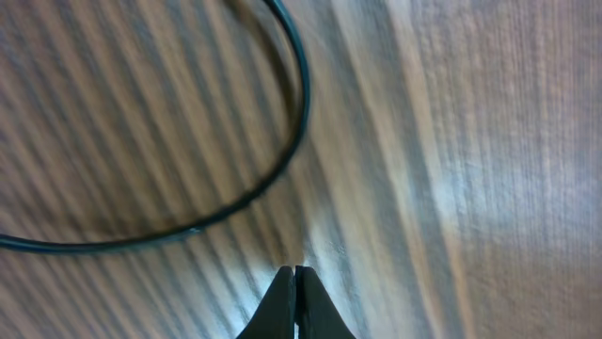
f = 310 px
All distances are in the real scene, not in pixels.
The direct distance between the point at 499,218 and the point at 515,153 works out to 2.5 cm.
The point at 499,218 is at a depth of 11.3 cm.
The point at 346,38 has a depth from the camera of 9.1 cm.
The vector from the point at 363,159 to the point at 580,217 has a length of 9.2 cm.
The distance between the lens and the point at 515,153 is 10.7 cm.
The distance between the lens and the point at 43,219 is 9.2 cm.
In this photo, of the point at 261,130 and the point at 580,217, the one closer to the camera is the point at 261,130.
The estimated depth of the point at 363,159 from the camera is 10.0 cm.
